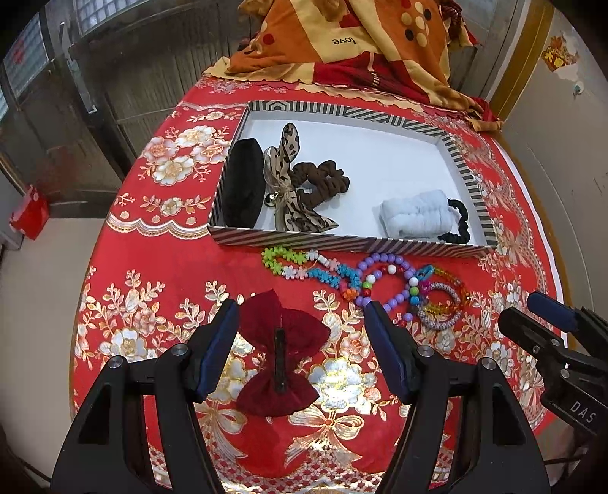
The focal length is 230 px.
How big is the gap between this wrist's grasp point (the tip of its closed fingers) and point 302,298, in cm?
8.4

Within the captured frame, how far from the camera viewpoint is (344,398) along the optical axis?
0.572 feet

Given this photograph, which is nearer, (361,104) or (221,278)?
(221,278)

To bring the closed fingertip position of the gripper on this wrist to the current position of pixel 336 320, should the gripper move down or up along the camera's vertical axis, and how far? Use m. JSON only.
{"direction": "down", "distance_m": 0.031}

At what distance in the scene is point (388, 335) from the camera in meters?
0.09

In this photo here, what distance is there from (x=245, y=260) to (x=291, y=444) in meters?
0.18

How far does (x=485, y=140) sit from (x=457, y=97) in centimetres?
12.6

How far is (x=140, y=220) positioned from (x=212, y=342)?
0.787ft

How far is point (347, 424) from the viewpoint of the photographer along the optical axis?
16.3cm

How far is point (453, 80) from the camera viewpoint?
541mm

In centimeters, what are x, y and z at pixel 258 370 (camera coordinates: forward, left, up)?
(18.3, 3.7, -10.6)

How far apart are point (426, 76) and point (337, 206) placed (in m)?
0.46

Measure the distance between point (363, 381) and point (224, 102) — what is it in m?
0.48

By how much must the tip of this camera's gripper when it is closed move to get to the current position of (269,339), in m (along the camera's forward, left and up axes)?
(0.055, 0.026, -0.042)

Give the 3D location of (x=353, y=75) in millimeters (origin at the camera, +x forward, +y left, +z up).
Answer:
(394, -113, 373)

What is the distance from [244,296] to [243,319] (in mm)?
24

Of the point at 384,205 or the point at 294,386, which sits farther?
the point at 384,205

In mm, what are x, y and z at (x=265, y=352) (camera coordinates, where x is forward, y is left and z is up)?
(188, 31, -90)

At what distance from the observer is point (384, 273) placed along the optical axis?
0.748 feet

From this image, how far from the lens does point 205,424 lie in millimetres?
154

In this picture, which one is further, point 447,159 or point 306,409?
point 447,159

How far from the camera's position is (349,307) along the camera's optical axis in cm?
21.3

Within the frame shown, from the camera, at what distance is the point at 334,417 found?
0.17 metres

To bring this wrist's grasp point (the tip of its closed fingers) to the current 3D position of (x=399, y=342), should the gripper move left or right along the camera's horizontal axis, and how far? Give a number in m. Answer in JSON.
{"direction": "right", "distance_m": 0.039}

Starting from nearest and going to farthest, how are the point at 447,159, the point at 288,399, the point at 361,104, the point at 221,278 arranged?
1. the point at 288,399
2. the point at 221,278
3. the point at 447,159
4. the point at 361,104

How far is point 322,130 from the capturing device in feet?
1.05

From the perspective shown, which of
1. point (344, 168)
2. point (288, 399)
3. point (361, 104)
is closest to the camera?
point (288, 399)
